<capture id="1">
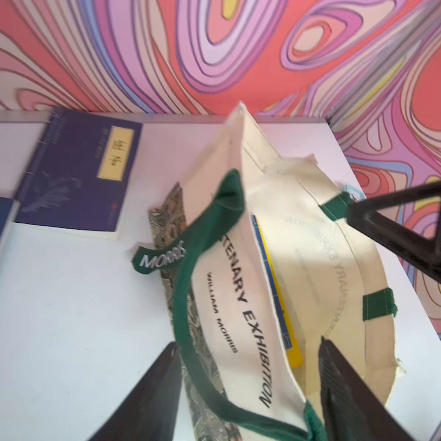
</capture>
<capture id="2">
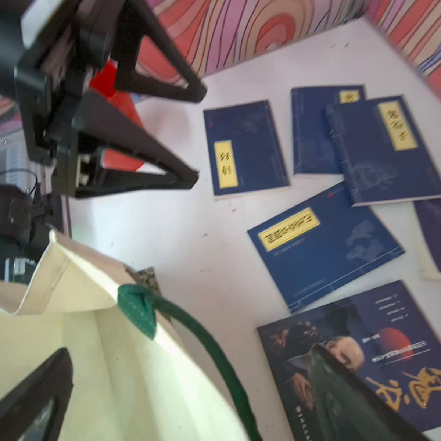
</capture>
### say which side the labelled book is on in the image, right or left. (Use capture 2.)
right

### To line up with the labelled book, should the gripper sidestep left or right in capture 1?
left

